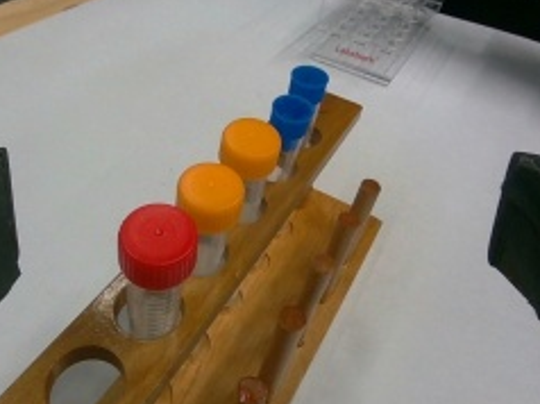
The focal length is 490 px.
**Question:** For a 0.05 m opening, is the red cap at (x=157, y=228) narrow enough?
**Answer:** yes

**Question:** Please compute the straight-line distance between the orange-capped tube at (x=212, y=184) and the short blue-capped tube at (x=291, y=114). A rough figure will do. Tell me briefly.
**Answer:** Just about 0.06 m.

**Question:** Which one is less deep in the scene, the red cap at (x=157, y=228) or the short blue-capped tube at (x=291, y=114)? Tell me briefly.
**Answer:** The red cap, by the look of it.

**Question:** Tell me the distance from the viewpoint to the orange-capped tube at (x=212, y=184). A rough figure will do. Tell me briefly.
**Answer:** About 0.15 m from the camera.

